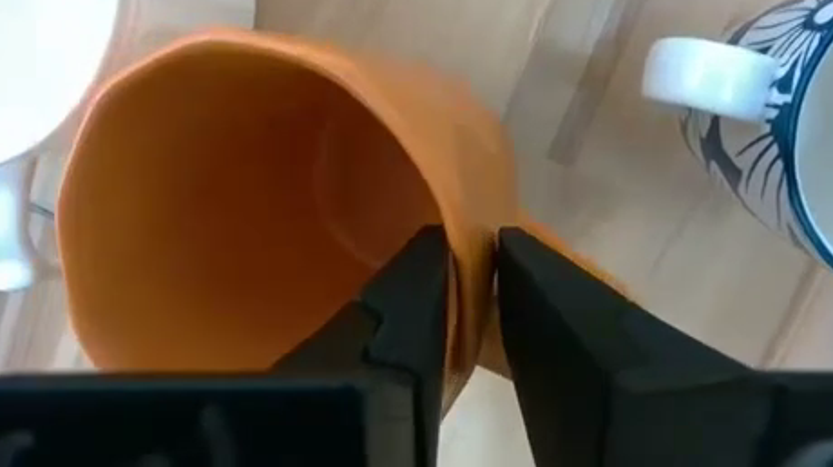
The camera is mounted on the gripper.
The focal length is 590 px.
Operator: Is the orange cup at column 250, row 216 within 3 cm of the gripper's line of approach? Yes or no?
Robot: No.
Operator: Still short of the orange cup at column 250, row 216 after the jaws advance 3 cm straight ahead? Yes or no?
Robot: Yes.
